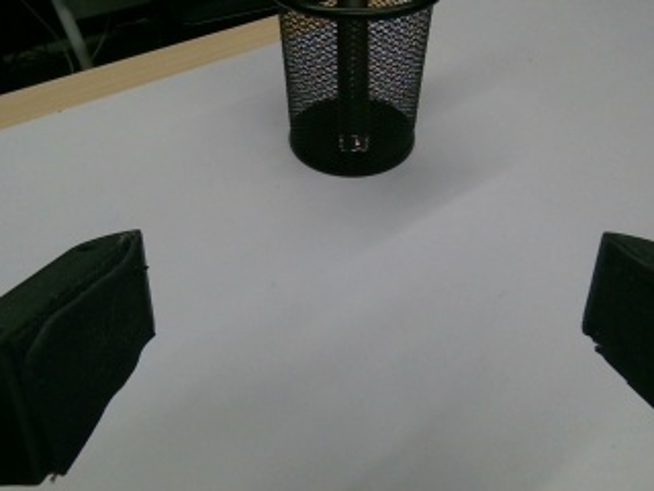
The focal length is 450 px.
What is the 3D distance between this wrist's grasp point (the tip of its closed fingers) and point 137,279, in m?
0.06

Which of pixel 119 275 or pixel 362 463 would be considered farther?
pixel 362 463

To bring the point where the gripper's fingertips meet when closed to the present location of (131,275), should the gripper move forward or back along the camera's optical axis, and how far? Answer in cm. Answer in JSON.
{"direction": "back", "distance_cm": 2.7}

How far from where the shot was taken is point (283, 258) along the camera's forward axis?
22.8 cm

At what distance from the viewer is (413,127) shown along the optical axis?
0.27 metres

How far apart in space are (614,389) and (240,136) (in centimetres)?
25.2

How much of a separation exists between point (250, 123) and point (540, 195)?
0.636ft

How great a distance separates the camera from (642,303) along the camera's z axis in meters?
0.08

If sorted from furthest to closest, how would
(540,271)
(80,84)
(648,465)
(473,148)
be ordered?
(80,84), (473,148), (540,271), (648,465)

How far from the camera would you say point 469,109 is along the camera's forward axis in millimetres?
317

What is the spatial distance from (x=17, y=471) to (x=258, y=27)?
0.47 metres

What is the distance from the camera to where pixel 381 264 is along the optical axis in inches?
8.82

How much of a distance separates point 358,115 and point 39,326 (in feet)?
0.64

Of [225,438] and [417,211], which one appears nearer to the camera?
[225,438]

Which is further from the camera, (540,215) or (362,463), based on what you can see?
(540,215)

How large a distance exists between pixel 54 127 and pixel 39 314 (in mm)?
303

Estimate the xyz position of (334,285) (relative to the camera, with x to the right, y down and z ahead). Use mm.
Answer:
(4, 19, 216)

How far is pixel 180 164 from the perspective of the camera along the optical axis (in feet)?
0.92

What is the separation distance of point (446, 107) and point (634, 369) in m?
0.27

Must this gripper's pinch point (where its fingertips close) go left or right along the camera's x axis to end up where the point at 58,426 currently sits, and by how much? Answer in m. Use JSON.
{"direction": "left", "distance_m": 0.051}

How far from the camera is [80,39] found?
1.40 m

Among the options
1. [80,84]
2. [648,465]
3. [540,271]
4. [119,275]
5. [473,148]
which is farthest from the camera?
[80,84]

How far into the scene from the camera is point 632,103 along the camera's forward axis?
12.63 inches

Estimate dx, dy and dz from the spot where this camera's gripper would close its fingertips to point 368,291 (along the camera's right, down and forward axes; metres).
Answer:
(0.008, 0.020, 0.102)

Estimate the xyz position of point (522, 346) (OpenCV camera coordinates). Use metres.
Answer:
(0.086, 0.044, 0.192)

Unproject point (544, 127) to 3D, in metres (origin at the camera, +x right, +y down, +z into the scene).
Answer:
(0.150, -0.081, 0.302)

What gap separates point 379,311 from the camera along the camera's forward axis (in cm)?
20.6
